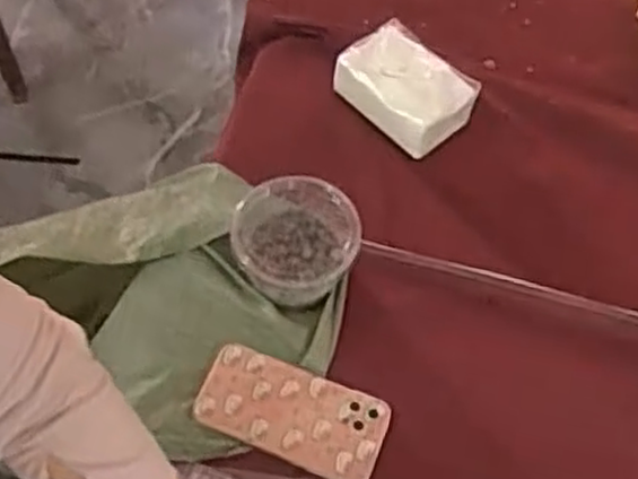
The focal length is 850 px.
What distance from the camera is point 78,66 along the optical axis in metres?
1.669

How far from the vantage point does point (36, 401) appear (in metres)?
0.423

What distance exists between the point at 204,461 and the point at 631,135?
1.864ft

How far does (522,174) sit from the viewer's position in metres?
0.898

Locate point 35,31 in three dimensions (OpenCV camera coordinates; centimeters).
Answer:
(-55.9, -41.1, 166.9)

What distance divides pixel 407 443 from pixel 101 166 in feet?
3.334

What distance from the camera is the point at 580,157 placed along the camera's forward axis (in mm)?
917

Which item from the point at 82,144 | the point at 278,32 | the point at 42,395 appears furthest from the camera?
the point at 82,144

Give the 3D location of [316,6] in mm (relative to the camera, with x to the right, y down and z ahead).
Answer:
(-3, -288, 1056)

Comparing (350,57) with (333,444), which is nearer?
(333,444)

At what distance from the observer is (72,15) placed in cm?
172.0

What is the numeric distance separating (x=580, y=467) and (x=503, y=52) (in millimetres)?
473

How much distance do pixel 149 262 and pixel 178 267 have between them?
29 mm

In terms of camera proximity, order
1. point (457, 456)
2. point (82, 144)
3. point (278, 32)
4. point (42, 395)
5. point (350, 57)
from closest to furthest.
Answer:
point (42, 395) → point (457, 456) → point (350, 57) → point (278, 32) → point (82, 144)

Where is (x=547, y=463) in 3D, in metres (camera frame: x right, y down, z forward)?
(0.191, 0.188, 0.721)

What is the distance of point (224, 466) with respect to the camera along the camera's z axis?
70.0cm

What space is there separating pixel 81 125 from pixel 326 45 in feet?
2.683

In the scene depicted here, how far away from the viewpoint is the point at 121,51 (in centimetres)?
168.5

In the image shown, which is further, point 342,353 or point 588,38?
point 588,38

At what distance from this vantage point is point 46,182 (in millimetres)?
1522

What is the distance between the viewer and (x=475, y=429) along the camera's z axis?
2.418 feet

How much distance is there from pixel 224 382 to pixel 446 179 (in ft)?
1.032

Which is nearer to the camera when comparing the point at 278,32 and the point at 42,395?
the point at 42,395
